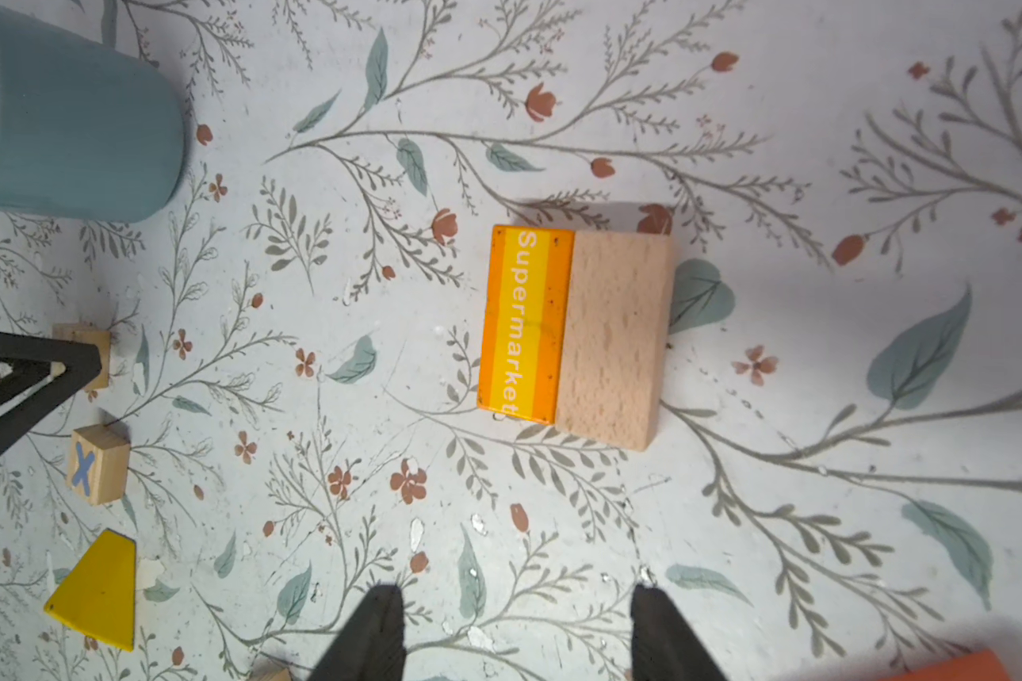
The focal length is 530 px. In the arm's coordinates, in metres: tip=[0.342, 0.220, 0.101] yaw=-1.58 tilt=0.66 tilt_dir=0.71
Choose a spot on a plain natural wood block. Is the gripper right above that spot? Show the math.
Plain natural wood block: pixel (625, 265)
Going straight down, the gripper lands at: (632, 485)
Error right in the picture ≈ 0.002 m
Error up in the picture ≈ 0.065 m
Picture right, in the arm's axes = (cos(yaw), sin(yaw)) = (cos(-1.58), sin(-1.58)) = (-0.009, -1.000)
Picture up, in the arm's axes = (-sin(yaw), cos(yaw)) = (1.000, -0.009)
Move = error right × picture right + error up × picture up = 0.002 × (-0.009, -1.000) + 0.065 × (1.000, -0.009) = (0.065, -0.003) m
New position = tip + move = (0.342, 0.220) + (0.065, -0.003) = (0.407, 0.217) m
Length of the move = √(0.065² + (-0.003)²) = 0.065 m
Lined up (within 0.02 m)? 0.065 ≥ 0.02, so no
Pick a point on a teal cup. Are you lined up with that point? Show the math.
Teal cup: pixel (48, 124)
Going straight down, the gripper lands at: (632, 485)
Error right in the picture ≈ -0.212 m
Error up in the picture ≈ 0.122 m
Picture right, in the arm's axes = (cos(yaw), sin(yaw)) = (cos(-1.58), sin(-1.58)) = (-0.009, -1.000)
Picture up, in the arm's axes = (-sin(yaw), cos(yaw)) = (1.000, -0.009)
Move = error right × picture right + error up × picture up = -0.212 × (-0.009, -1.000) + 0.122 × (1.000, -0.009) = (0.124, 0.211) m
New position = tip + move = (0.342, 0.220) + (0.124, 0.211) = (0.466, 0.431) m
Length of the move = √(0.124² + 0.211²) = 0.245 m
Lined up (within 0.02 m)? 0.245 ≥ 0.02, so no
